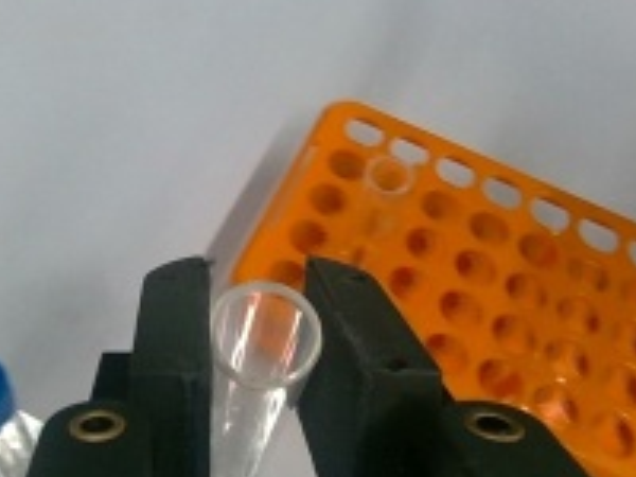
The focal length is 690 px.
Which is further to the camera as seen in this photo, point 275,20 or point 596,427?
point 275,20

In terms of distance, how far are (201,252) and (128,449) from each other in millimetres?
273

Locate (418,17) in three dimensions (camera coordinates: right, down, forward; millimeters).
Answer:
(60, -139, 459)

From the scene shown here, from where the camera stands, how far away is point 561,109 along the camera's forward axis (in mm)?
439

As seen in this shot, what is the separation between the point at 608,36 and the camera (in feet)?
1.58

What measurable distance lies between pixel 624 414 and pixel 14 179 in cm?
28.8

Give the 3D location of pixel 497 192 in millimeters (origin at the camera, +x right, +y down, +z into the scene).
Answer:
(86, -22, 362)

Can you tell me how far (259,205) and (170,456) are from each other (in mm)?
285

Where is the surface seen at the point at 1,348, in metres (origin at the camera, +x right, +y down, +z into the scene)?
(-0.139, 0.048, 0.284)

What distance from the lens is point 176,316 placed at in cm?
8.5

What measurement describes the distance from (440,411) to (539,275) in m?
0.24

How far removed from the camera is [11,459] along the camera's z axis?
0.20 m

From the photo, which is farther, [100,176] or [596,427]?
[100,176]

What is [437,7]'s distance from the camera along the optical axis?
46.8 cm

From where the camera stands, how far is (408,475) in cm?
8.0

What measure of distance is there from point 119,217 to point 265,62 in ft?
0.45

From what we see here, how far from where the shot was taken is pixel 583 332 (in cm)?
30.5

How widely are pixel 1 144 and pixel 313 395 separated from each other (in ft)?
0.99

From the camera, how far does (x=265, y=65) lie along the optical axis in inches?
16.15

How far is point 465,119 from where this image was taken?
419mm

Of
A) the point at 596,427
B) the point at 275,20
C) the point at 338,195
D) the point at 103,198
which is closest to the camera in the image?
the point at 596,427

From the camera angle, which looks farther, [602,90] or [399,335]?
[602,90]

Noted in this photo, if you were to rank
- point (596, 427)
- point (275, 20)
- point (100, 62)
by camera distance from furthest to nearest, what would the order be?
point (275, 20) → point (100, 62) → point (596, 427)
